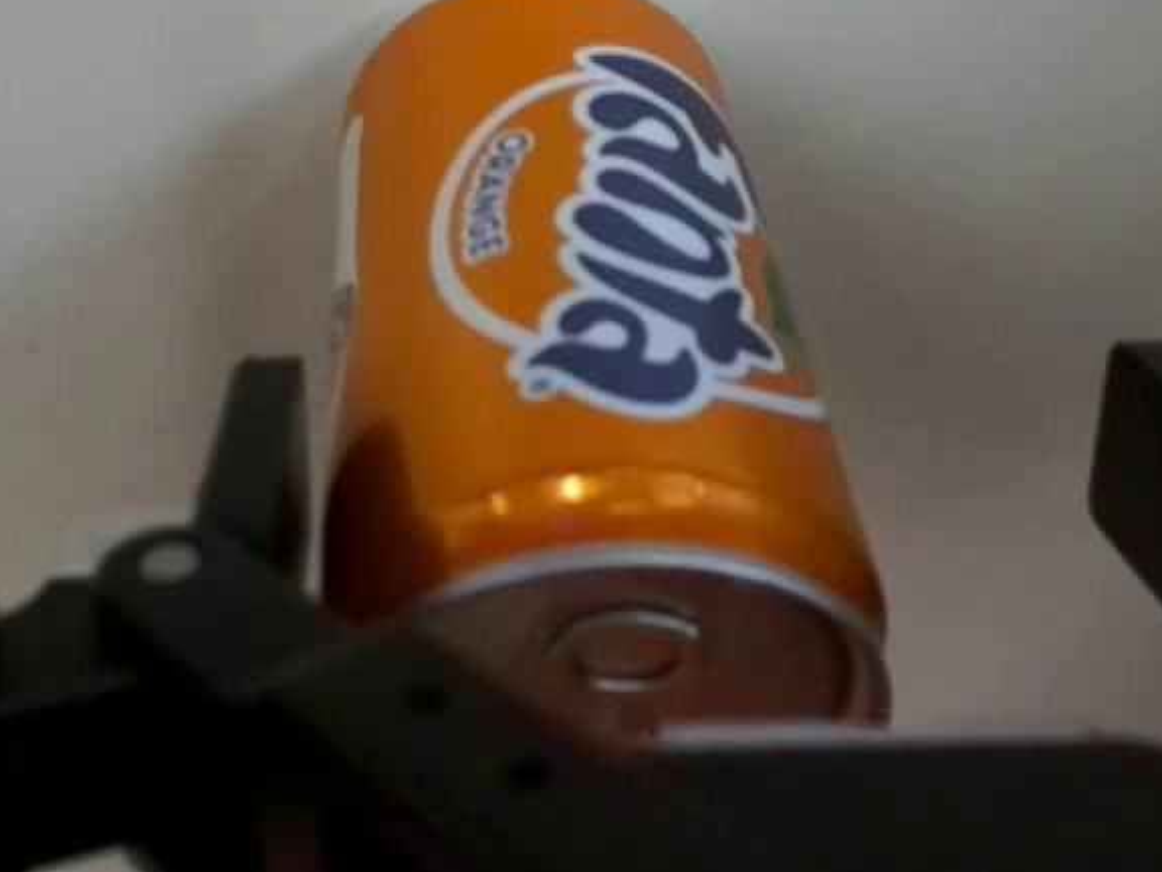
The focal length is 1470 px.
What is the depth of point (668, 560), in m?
0.131
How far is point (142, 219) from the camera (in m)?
0.239
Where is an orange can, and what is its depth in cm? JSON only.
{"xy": [586, 461], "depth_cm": 13.6}
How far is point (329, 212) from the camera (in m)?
0.239
